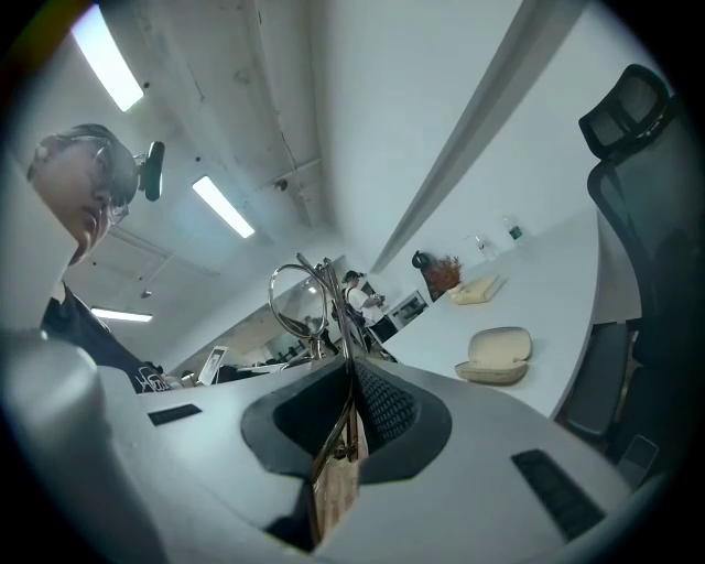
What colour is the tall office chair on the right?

Black

Distance from camera: which is greater, the case at [498, 355] or the surface at [356, 134]?

the surface at [356, 134]

What is the depth value of the surface at [367, 167], in centimetres?

around 143.5 centimetres

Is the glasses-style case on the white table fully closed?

No, it's open.

Estimate the camera's range to the surface at [468, 203]. Measure in centimetres.

around 94.3 centimetres

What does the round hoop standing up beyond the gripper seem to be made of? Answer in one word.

Metal

Camera distance of the surface at [383, 273], in centimetres?

around 315.4 centimetres

